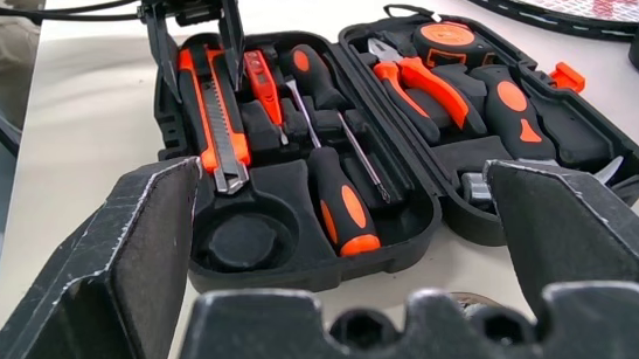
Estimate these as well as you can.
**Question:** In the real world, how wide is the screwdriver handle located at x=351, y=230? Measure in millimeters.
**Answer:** Approximately 22 mm.

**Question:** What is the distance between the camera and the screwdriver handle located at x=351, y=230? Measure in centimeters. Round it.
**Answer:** 24 cm, roughly.

